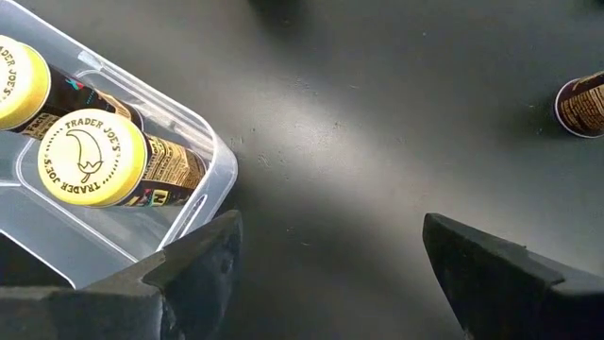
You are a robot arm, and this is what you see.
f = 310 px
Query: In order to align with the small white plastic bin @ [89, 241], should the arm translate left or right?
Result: left
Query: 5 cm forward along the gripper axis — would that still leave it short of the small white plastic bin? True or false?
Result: true
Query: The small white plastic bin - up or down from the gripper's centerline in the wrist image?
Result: down
